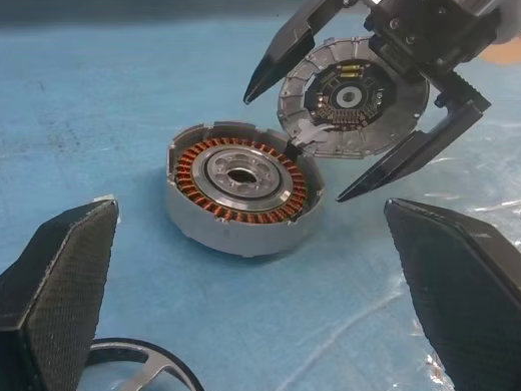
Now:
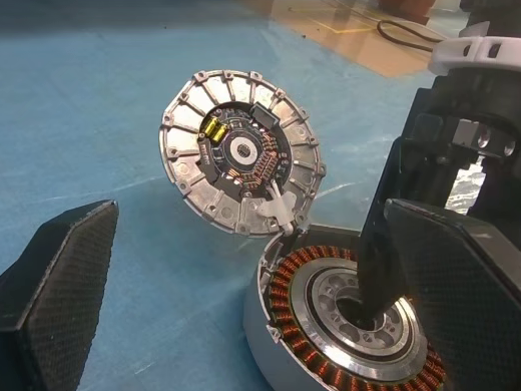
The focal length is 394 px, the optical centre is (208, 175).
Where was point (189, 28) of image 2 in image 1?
hidden
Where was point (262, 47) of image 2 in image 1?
hidden
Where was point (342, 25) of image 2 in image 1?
hidden
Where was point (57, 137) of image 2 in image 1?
hidden
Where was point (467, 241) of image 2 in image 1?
on the gripper
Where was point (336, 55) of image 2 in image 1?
hidden
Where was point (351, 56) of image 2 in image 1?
hidden
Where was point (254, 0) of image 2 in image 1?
out of view
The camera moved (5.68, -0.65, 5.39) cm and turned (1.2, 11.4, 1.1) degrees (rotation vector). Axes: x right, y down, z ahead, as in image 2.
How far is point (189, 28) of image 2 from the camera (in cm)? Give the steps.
Same point in image 1: hidden, so can't triangulate
Estimated depth ≈ 55.2 cm
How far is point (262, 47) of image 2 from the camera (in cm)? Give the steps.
Same point in image 1: hidden, so can't triangulate
Estimated depth ≈ 56.3 cm
